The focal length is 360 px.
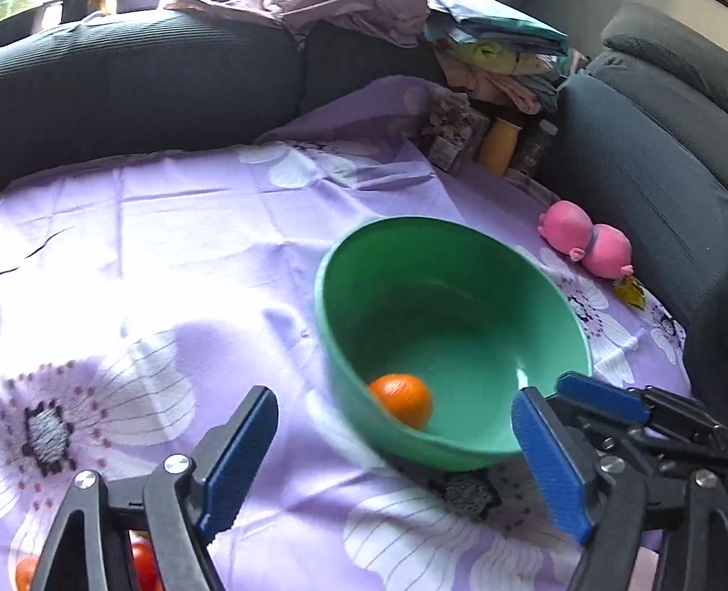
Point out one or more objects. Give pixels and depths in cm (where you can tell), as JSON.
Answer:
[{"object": "green bowl", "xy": [457, 231], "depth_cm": 29.7}, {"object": "orange", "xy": [402, 399], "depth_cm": 20.4}, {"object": "dark sofa", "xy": [107, 74]}]

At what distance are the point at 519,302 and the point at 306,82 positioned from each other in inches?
18.59

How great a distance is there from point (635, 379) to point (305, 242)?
43.0 cm

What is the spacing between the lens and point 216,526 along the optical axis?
6.4 centimetres

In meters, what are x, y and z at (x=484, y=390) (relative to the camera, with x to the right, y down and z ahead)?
(0.098, 0.078, 0.274)

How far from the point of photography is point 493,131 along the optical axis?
63.7cm

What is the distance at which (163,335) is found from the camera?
210 millimetres

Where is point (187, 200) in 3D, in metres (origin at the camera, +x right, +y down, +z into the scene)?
(-0.199, -0.105, 0.354)

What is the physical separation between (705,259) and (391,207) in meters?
0.603

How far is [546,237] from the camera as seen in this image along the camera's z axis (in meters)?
0.522

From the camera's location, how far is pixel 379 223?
0.889ft

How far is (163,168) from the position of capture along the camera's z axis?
0.387 m

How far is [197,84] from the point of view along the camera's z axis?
0.410m

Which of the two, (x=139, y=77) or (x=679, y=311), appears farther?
(x=679, y=311)

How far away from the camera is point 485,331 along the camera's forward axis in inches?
12.27

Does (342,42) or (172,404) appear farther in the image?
(342,42)

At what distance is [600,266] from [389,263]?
408mm

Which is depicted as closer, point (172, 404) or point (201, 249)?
point (172, 404)
